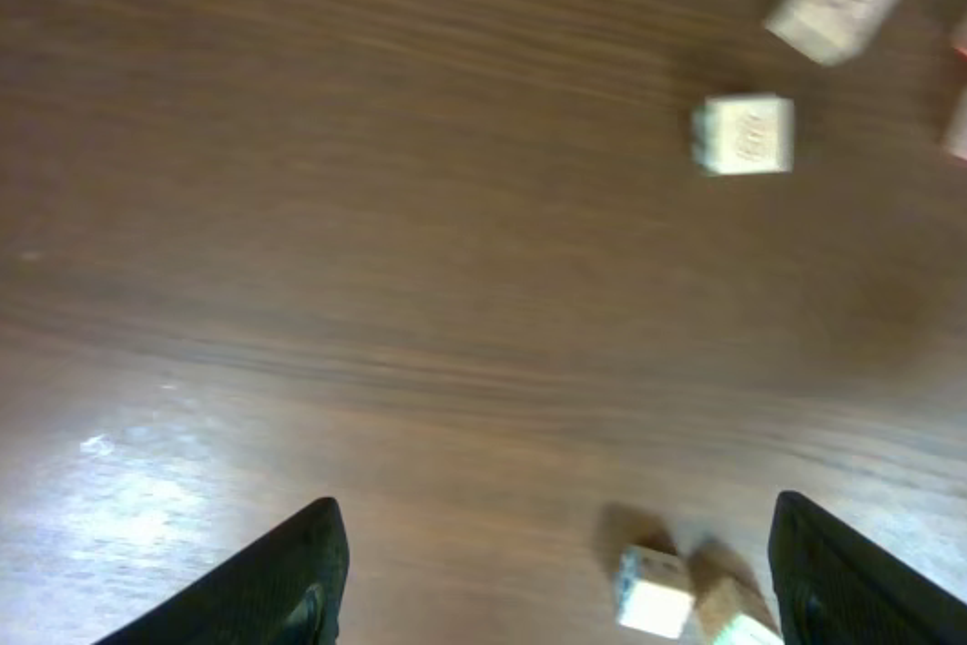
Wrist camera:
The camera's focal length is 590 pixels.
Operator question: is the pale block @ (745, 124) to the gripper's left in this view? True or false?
false
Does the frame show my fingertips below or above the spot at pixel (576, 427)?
below
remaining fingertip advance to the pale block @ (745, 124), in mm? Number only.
189
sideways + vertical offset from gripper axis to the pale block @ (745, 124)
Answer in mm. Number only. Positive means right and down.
78, -37
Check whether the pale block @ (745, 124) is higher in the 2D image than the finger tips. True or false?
true
